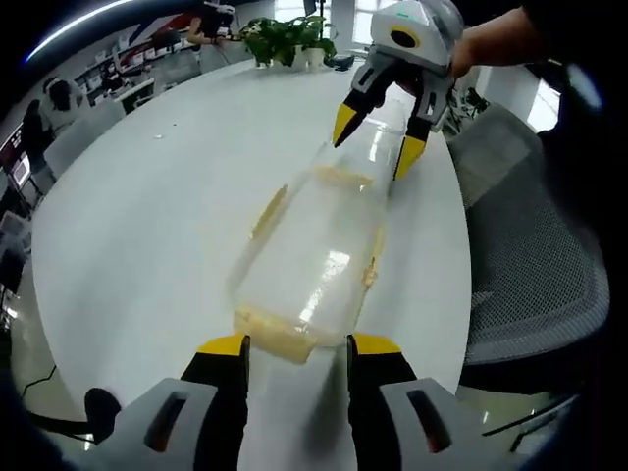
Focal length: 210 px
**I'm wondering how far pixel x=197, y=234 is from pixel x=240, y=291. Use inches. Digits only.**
3.3

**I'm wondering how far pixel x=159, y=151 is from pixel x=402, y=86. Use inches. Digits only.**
16.4

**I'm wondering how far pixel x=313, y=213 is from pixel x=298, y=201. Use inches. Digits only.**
0.9

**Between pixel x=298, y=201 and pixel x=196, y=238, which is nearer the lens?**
pixel x=196, y=238

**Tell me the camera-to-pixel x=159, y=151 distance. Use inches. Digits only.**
11.6

